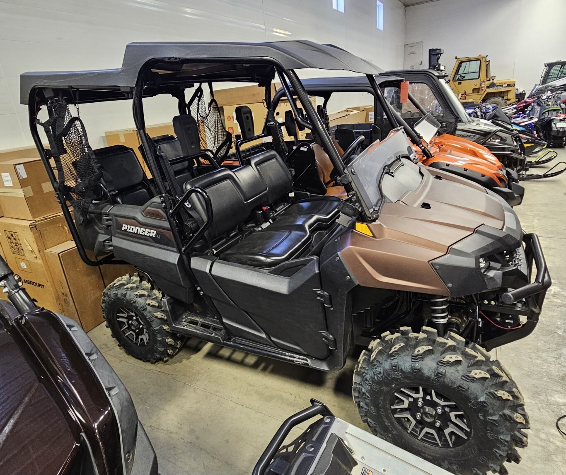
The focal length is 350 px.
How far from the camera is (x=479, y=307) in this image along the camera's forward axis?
5.56 feet

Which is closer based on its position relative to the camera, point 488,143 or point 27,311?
point 27,311

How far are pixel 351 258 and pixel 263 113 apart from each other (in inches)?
179

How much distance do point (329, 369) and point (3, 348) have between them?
1428 mm

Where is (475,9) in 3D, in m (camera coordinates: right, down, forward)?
(7.94, -9.44, 14.66)

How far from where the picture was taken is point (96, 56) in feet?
13.9

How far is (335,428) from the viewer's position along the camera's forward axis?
4.77 ft

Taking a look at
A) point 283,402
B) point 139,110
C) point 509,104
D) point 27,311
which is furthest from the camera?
point 509,104

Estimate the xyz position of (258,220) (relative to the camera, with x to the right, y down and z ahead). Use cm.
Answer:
(-17, -12, 254)

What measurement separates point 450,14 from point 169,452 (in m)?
18.9

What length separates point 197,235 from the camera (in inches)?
77.5

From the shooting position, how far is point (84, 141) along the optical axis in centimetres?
237

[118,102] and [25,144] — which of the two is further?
[118,102]

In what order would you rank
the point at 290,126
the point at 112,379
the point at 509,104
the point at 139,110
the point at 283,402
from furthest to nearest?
the point at 509,104 > the point at 290,126 > the point at 283,402 > the point at 139,110 > the point at 112,379

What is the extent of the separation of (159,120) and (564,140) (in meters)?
9.08

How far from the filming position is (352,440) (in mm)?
1416

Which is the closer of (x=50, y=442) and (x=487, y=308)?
(x=50, y=442)

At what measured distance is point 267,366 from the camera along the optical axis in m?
2.46

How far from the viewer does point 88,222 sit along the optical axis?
8.31ft

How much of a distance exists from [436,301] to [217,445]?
1398 mm

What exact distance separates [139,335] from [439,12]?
18.6 meters

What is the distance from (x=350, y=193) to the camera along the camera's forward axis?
1604 mm

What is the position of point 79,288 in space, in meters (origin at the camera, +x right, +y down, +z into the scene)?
(-1.70, 0.43, 2.97)
